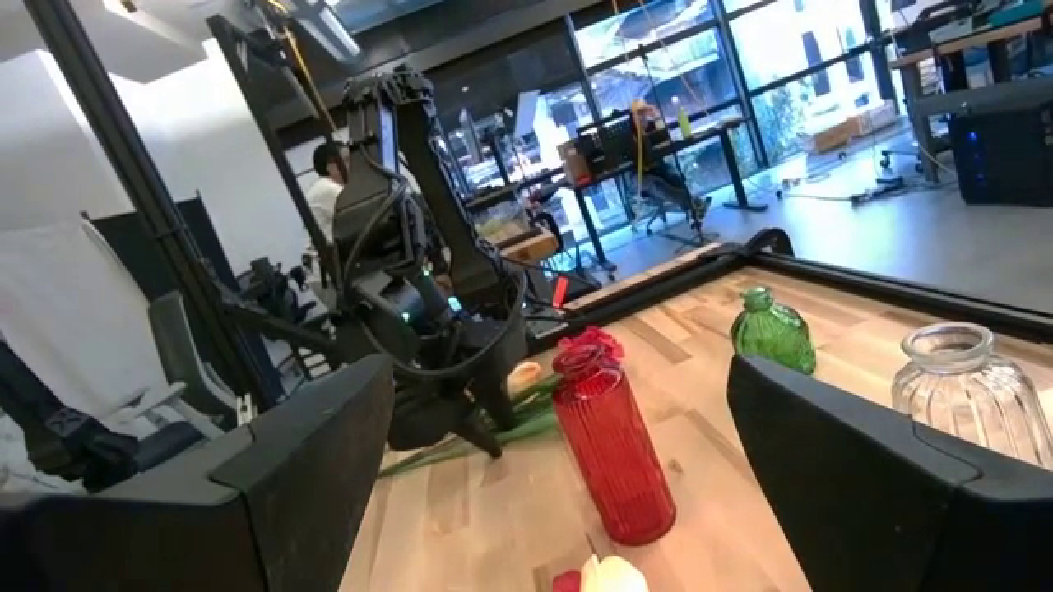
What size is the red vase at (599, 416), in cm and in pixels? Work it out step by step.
True size: about 13.8 cm
Endpoints: (572, 348), (649, 542)
Size in pixels = sqrt((649 - 572)^2 + (542 - 348)^2) = 209 px
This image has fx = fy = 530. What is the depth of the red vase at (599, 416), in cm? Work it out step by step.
Depth = focal length * true size / size in pixels = 530 * 13.8 / 209 = 35.0 cm
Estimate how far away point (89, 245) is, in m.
2.855
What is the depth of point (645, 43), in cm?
427.3
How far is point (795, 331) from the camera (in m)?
0.454
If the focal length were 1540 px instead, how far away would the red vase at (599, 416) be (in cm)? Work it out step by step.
Depth = focal length * true size / size in pixels = 1540 * 13.8 / 209 = 101.7 cm
